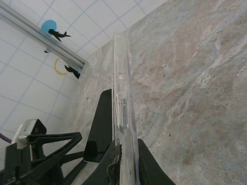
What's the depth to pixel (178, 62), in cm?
24.1 centimetres
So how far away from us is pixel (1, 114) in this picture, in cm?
41.3 centimetres
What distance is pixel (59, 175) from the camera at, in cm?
24.7 centimetres
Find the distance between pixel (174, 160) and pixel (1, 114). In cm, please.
46.5 centimetres
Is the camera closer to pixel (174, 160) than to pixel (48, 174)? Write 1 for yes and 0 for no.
1
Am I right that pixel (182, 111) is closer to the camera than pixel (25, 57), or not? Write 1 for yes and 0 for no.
1
